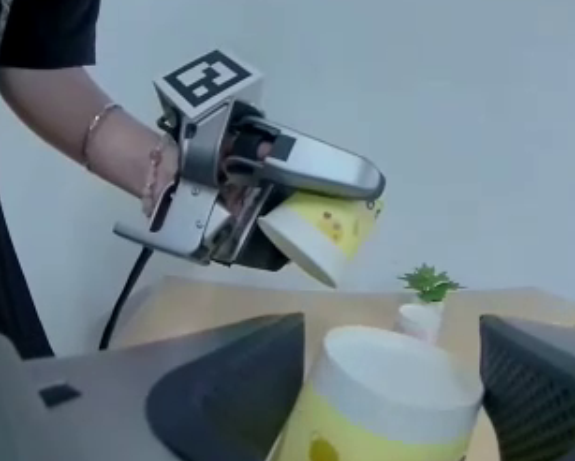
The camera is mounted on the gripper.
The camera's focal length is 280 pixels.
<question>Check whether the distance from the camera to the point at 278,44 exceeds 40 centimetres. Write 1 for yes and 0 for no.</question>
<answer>1</answer>
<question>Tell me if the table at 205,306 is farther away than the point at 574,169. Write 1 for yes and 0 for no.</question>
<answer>0</answer>
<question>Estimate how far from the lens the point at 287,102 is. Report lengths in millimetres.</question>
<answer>It's 561 millimetres away.</answer>
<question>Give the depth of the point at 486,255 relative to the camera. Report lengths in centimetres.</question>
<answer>The point at 486,255 sits about 68.8 centimetres away.</answer>
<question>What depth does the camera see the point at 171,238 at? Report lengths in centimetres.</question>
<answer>Roughly 19.4 centimetres from the viewpoint.</answer>
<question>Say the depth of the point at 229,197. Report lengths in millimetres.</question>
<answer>Roughly 219 millimetres from the viewpoint.</answer>
